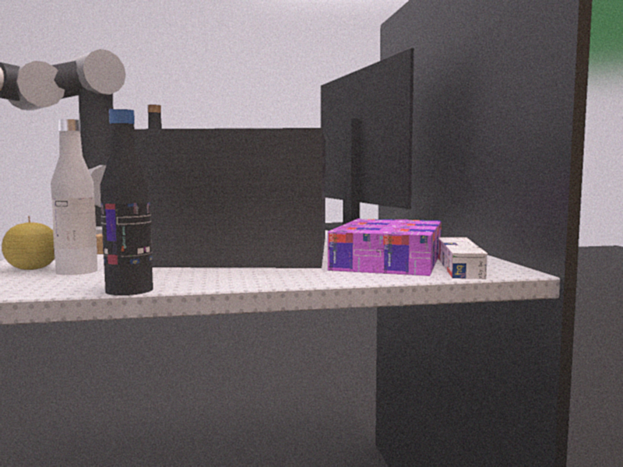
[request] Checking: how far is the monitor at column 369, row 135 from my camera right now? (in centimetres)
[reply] roughly 131.4cm
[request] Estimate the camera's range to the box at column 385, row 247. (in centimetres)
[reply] roughly 81.4cm
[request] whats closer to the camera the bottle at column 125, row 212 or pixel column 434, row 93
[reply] the bottle at column 125, row 212
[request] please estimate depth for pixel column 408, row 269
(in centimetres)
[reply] roughly 80.8cm
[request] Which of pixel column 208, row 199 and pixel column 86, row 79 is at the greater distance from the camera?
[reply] pixel column 86, row 79
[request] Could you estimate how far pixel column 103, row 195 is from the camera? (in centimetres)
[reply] roughly 67.4cm
